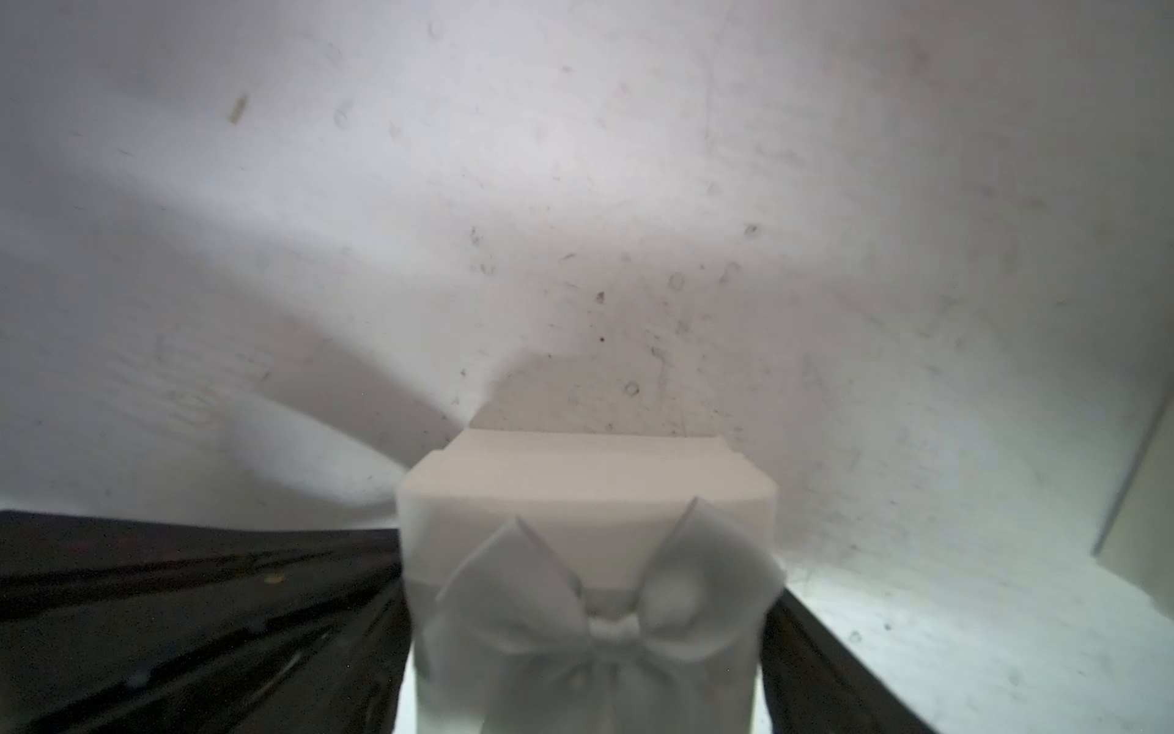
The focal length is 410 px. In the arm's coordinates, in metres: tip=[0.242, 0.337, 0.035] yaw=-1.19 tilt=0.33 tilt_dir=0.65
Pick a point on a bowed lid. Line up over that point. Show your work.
Bowed lid: pixel (604, 610)
Where the gripper would land: (586, 597)
Offset right in the image ≈ 0.004 m
Offset up in the image ≈ 0.011 m, after correcting for the viewing angle (in raw pixels, the point is below the landing spot)
Image right, in the arm's axes = (cos(yaw), sin(yaw)) = (cos(-1.19), sin(-1.19)) = (0.372, -0.928)
Image up, in the arm's axes = (-sin(yaw), cos(yaw)) = (0.928, 0.372)
Move = offset right · image right + offset up · image up = 0.004 · (0.372, -0.928) + 0.011 · (0.928, 0.372) = (0.012, 0.000) m
Goal = tip + move = (0.242, 0.337) + (0.012, 0.000) = (0.254, 0.337) m
Distance to move = √(0.012² + 0.000²) = 0.012 m
Already lined up (within 0.02 m)? 0.012 < 0.02, so yes
